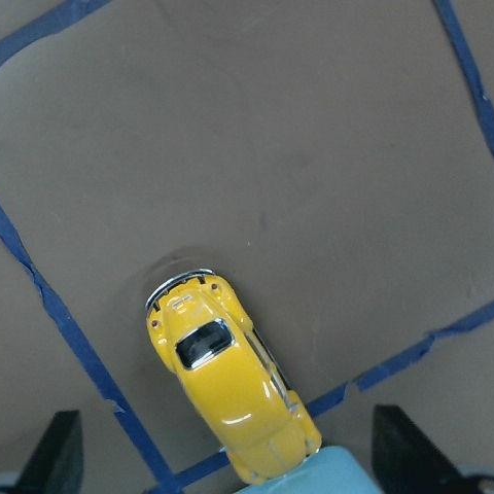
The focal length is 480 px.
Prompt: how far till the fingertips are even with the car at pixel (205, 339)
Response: 6 centimeters

